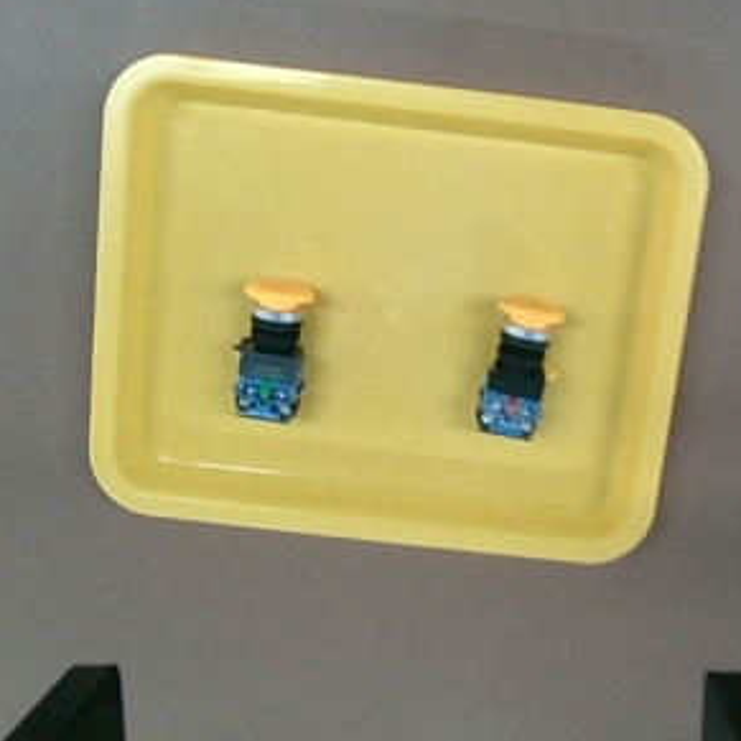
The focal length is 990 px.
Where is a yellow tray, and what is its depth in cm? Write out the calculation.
Location: (423, 204)
Edges: (98, 277), (682, 347)
Size in pixels = sqrt((682 - 98)**2 + (347 - 277)**2) = 588 px
Real size ~ 33.3 cm
Distance = focal length * real size / size in pixels = 990 * 33.3 / 588 = 56.1 cm
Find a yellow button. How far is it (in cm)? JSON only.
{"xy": [271, 294], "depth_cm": 55.4}
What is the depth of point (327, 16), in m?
0.55
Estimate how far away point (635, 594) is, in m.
0.61
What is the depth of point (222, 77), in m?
0.54
